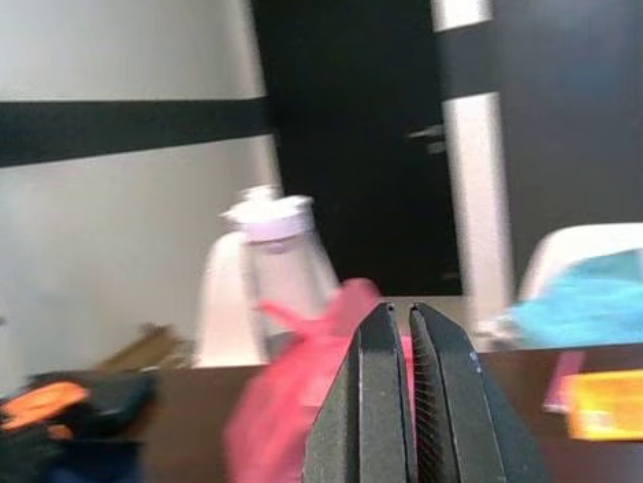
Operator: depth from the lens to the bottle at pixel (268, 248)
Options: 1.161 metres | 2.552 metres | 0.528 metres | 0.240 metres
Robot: 0.528 metres
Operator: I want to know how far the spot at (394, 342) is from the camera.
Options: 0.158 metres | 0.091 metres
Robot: 0.091 metres
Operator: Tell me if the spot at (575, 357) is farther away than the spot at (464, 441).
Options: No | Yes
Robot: Yes
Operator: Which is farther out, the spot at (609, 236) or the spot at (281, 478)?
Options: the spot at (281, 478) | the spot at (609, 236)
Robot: the spot at (609, 236)
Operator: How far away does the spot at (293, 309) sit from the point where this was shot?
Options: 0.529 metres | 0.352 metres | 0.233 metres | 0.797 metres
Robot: 0.529 metres
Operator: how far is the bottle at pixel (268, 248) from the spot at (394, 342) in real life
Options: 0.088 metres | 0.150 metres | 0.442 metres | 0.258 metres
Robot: 0.442 metres
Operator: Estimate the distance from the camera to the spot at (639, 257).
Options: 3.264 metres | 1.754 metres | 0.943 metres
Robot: 0.943 metres
